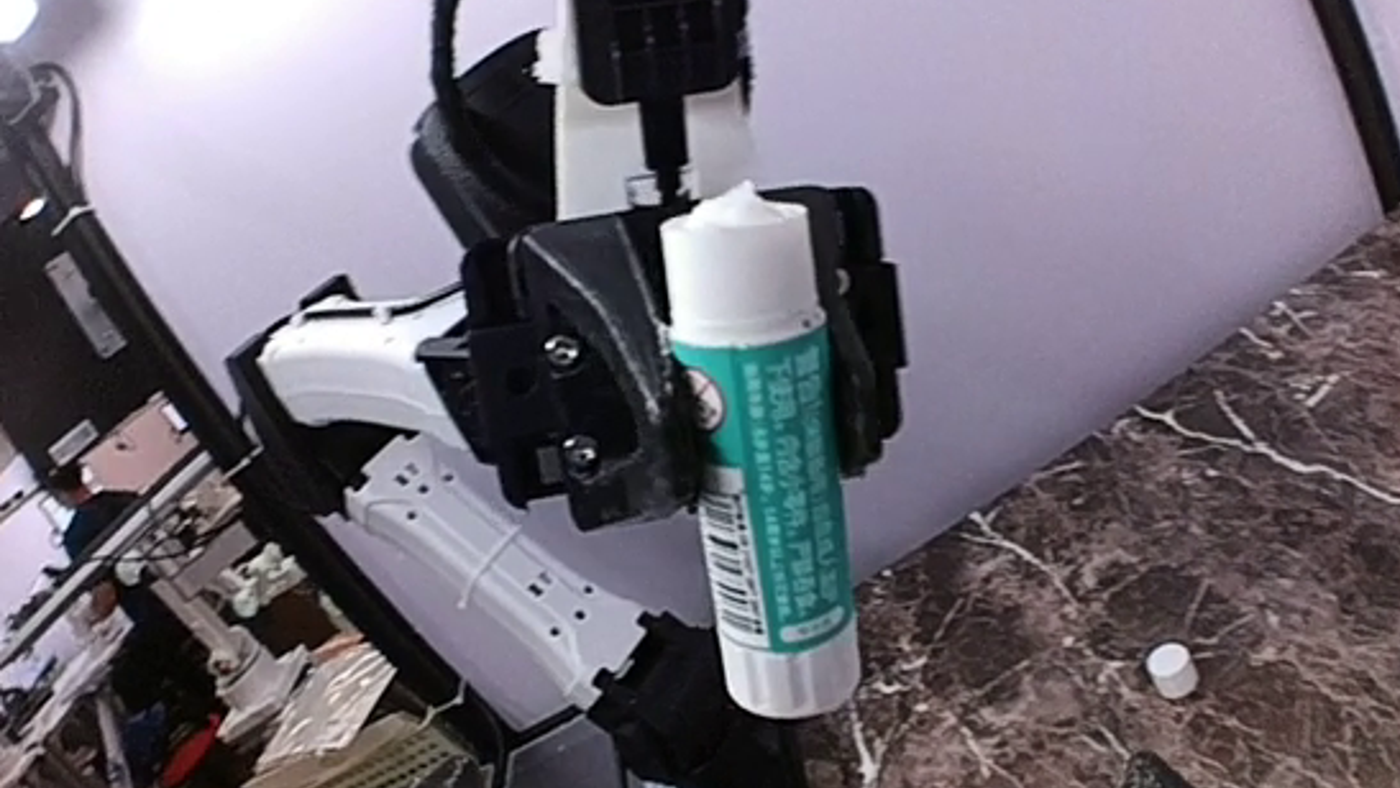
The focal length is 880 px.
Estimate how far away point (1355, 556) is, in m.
0.430
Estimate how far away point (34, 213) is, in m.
0.523
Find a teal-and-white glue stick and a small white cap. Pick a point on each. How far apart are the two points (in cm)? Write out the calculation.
Teal-and-white glue stick: pixel (748, 321), depth ≈ 11.8 cm
Small white cap: pixel (1173, 674), depth ≈ 42.6 cm
Gap across the image ≈ 27.4 cm
Depth gap = 42.6 − 11.8 = 30.8 cm
Straight-line distance = √(gap across the image² + depth gap²) = √(27.4² + 30.8²) = 41.2 cm
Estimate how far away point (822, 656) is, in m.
0.135
